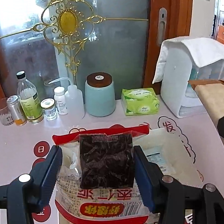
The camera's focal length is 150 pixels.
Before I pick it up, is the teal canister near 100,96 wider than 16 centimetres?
No

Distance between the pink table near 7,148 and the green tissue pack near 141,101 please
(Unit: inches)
19.3 inches

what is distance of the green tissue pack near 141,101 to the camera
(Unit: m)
0.517 metres

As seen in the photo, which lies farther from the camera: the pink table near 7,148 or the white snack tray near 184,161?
The pink table

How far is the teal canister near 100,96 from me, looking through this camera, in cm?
49.6 centimetres

